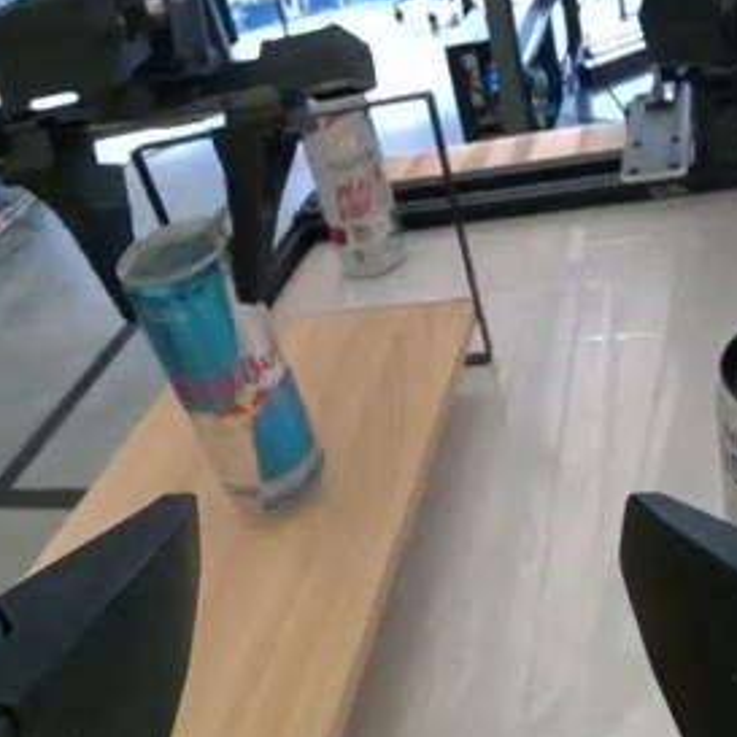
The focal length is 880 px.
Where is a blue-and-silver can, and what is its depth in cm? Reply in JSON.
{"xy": [228, 360], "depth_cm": 39.0}
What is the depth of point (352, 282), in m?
0.726
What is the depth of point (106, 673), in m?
0.075
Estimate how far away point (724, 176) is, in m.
0.659
